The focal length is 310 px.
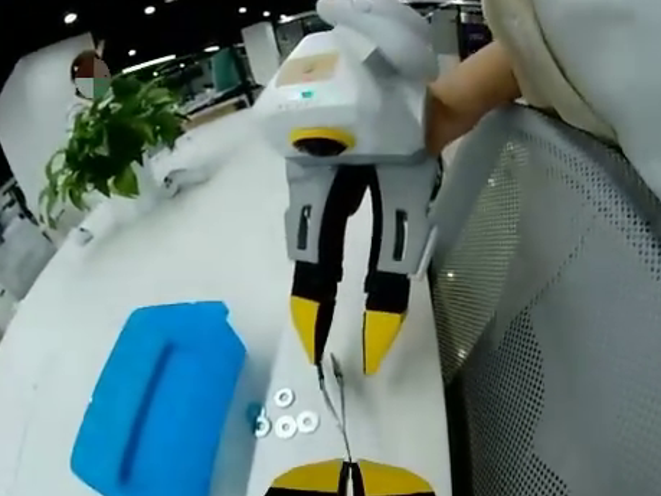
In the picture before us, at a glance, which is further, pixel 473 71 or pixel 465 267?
pixel 465 267

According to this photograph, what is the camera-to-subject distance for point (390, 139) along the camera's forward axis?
123mm

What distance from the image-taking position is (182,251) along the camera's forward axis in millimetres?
421

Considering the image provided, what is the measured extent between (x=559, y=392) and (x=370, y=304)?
128mm

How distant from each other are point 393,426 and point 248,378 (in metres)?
0.123

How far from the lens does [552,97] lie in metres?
0.145

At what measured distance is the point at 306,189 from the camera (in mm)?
178

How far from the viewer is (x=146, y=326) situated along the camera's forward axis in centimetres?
25.1

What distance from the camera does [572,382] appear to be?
4.71 inches

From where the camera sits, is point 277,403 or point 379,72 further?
point 277,403

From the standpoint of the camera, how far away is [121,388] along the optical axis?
0.673 feet

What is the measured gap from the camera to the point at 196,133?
1356 mm

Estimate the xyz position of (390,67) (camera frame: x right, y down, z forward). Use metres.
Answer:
(0.022, -0.075, 0.107)

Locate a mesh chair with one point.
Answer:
[569,369]

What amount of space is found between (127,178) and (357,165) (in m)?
0.573

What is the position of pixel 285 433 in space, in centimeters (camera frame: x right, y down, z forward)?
(-3.3, 12.5, 18.1)

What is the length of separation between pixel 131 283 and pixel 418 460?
45.1 cm

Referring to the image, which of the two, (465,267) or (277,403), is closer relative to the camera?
(277,403)
